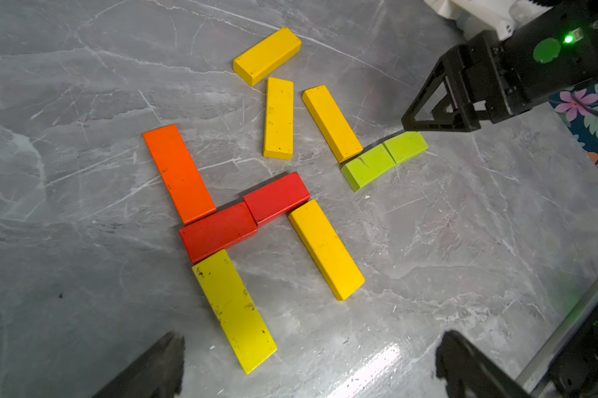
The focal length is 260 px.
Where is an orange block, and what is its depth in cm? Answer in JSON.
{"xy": [179, 173], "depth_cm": 23.6}
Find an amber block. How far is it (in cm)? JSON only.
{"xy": [326, 249], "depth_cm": 25.2}
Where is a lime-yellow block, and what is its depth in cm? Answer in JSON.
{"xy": [234, 310], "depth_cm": 21.3}
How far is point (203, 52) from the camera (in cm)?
30.5
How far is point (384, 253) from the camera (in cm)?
28.5
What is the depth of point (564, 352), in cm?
30.3
